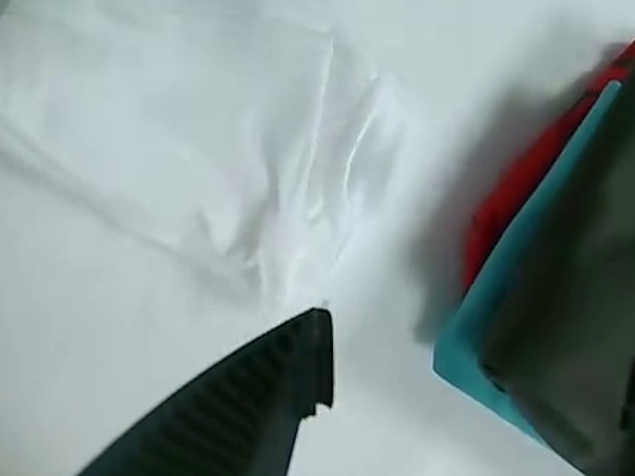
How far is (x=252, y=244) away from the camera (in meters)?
0.268

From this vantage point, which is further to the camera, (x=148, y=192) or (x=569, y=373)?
(x=148, y=192)

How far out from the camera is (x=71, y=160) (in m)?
0.257

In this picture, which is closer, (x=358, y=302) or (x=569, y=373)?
(x=569, y=373)

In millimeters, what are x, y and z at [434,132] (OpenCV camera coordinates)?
(49, -44, 276)

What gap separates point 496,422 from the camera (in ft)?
0.931

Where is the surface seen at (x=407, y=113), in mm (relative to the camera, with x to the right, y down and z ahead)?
(37, -52, 275)

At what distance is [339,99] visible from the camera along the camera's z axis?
0.888ft

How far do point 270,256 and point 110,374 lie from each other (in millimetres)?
75

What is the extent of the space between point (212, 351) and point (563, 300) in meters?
0.134

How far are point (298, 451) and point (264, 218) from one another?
0.096 meters

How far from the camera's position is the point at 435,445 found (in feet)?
0.920

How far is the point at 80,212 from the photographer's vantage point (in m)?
0.258

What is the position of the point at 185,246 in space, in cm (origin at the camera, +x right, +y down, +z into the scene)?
(-5.1, 0.3, 26.4)

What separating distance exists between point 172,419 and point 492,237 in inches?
7.38

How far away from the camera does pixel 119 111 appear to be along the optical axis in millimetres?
259

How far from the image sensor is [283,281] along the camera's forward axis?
0.269 m

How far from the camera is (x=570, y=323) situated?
218 mm

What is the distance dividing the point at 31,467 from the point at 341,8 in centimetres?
21.2

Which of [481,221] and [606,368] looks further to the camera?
[481,221]

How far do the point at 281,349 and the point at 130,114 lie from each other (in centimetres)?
16.8
